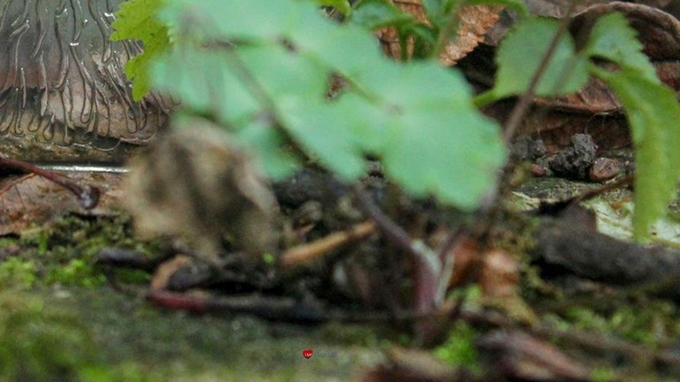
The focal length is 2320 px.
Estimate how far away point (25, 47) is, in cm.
42.1
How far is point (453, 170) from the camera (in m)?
0.31
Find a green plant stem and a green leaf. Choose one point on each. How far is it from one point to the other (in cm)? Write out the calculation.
Green plant stem: at (560, 29), depth ≈ 34.7 cm
Green leaf: at (296, 76), depth ≈ 32.2 cm
Difference across the image ≈ 4.1 cm
Depth difference = 34.7 - 32.2 = 2.5 cm
Straight-line distance = √(difference across the image² + depth difference²) = √(4.1² + 2.5²) = 4.8 cm
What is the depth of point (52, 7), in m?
0.42
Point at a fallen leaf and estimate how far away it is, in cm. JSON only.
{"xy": [4, 205], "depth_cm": 39.6}
